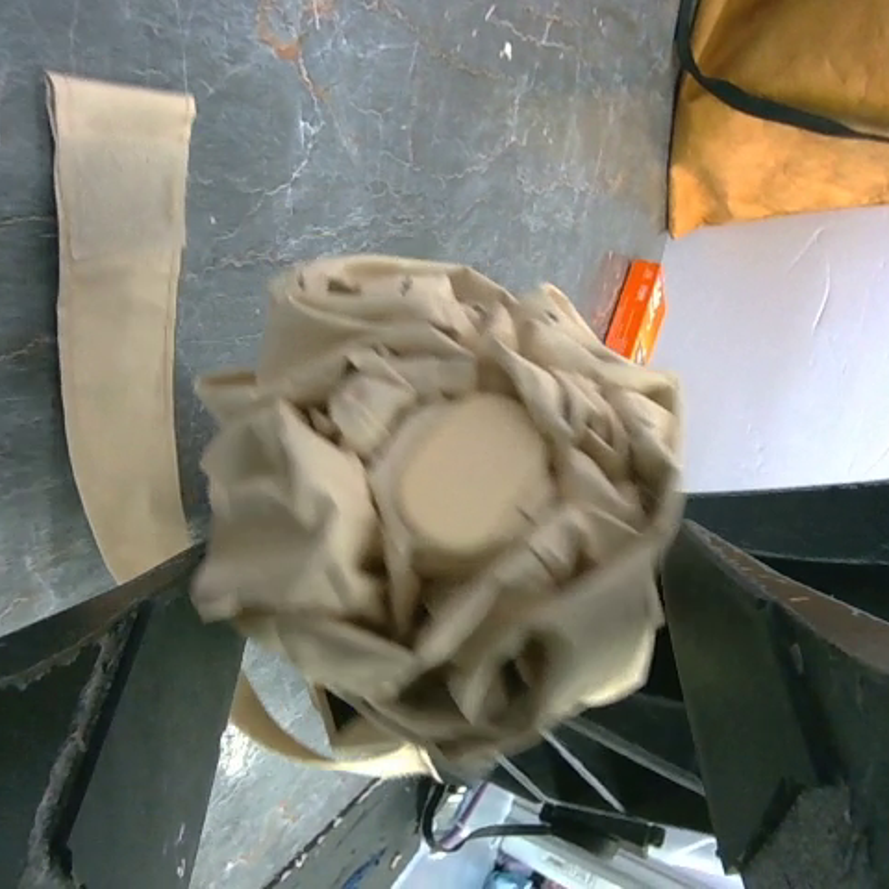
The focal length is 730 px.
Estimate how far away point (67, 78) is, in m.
0.125
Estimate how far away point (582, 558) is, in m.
0.109
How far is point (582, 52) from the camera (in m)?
0.352
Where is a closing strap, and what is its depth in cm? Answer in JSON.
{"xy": [719, 87], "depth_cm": 53.0}
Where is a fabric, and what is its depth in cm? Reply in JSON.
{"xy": [443, 473], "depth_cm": 10.8}
